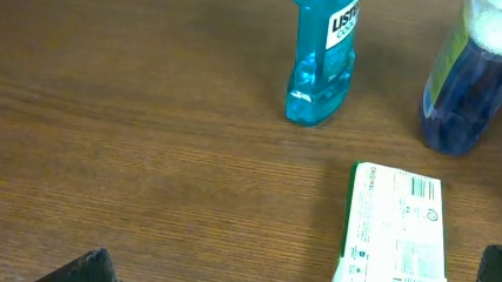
Question: Of the blue mouthwash bottle @ column 328, row 21 and the green-and-white packet @ column 393, row 248, which one is closer to the gripper's fingertips?
Answer: the green-and-white packet

Question: Moving left or right — which one takes the gripper away from the dark blue spray bottle @ column 483, row 61?
Answer: left

Question: Which vertical direction in the frame gets the dark blue spray bottle @ column 483, row 61 over to the green-and-white packet @ column 393, row 248?
Answer: down

